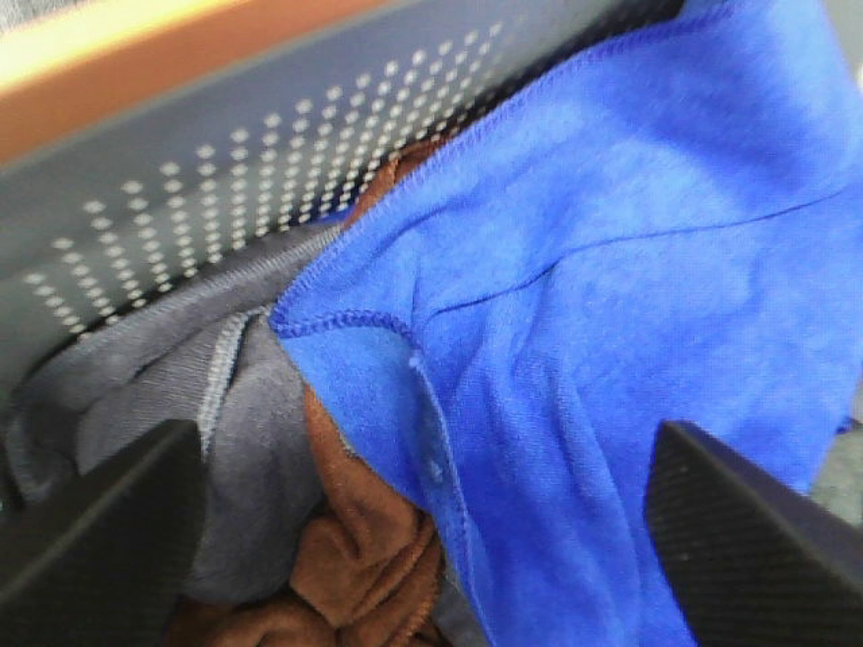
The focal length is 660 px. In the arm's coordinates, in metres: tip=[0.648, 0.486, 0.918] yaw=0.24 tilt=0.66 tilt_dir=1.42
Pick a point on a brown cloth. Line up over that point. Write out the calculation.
Brown cloth: at (366, 568)
Going straight down, the gripper lands at: (320, 460)
Error right in the picture ≈ 0.020 m
Error up in the picture ≈ -0.037 m
Picture right, in the arm's axes = (cos(yaw), sin(yaw)) = (cos(0.24), sin(0.24)) = (0.971, 0.238)
Picture up, in the arm's axes = (-sin(yaw), cos(yaw)) = (-0.238, 0.971)
Move = error right · picture right + error up · picture up = 0.020 · (0.971, 0.238) + (-0.037) · (-0.238, 0.971) = (0.028, -0.031) m
Target = tip + move = (0.648, 0.486) + (0.028, -0.031) = (0.676, 0.455) m
Length of the move = √(0.028² + (-0.031)²) = 0.042 m
Lined up already (within 0.02 m)? 0.042 ≥ 0.02, so no
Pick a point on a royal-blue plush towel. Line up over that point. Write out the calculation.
Royal-blue plush towel: at (620, 310)
Going straight down, the gripper lands at: (320, 460)
Error right in the picture ≈ 0.103 m
Error up in the picture ≈ 0.055 m
Picture right, in the arm's axes = (cos(yaw), sin(yaw)) = (cos(0.24), sin(0.24)) = (0.971, 0.238)
Picture up, in the arm's axes = (-sin(yaw), cos(yaw)) = (-0.238, 0.971)
Move = error right · picture right + error up · picture up = 0.103 · (0.971, 0.238) + 0.055 · (-0.238, 0.971) = (0.087, 0.078) m
Target = tip + move = (0.648, 0.486) + (0.087, 0.078) = (0.735, 0.564) m
Length of the move = √(0.087² + 0.078²) = 0.117 m
Lined up already (within 0.02 m)? 0.117 ≥ 0.02, so no
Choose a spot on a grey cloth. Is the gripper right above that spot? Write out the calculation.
Grey cloth: at (177, 391)
Going straight down, the gripper lands at: (320, 460)
Error right in the picture ≈ -0.049 m
Error up in the picture ≈ 0.022 m
Picture right, in the arm's axes = (cos(yaw), sin(yaw)) = (cos(0.24), sin(0.24)) = (0.971, 0.238)
Picture up, in the arm's axes = (-sin(yaw), cos(yaw)) = (-0.238, 0.971)
Move = error right · picture right + error up · picture up = -0.049 · (0.971, 0.238) + 0.022 · (-0.238, 0.971) = (-0.053, 0.010) m
Target = tip + move = (0.648, 0.486) + (-0.053, 0.010) = (0.595, 0.496) m
Length of the move = √((-0.053)² + 0.010²) = 0.054 m
Lined up (within 0.02 m)? 0.054 ≥ 0.02, so no
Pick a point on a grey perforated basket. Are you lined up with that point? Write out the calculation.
Grey perforated basket: at (271, 150)
Going straight down, the gripper lands at: (320, 460)
Error right in the picture ≈ -0.027 m
Error up in the picture ≈ 0.092 m
Picture right, in the arm's axes = (cos(yaw), sin(yaw)) = (cos(0.24), sin(0.24)) = (0.971, 0.238)
Picture up, in the arm's axes = (-sin(yaw), cos(yaw)) = (-0.238, 0.971)
Move = error right · picture right + error up · picture up = -0.027 · (0.971, 0.238) + 0.092 · (-0.238, 0.971) = (-0.048, 0.083) m
Target = tip + move = (0.648, 0.486) + (-0.048, 0.083) = (0.600, 0.569) m
Length of the move = √((-0.048)² + 0.083²) = 0.096 m
Lined up (within 0.02 m)? 0.096 ≥ 0.02, so no
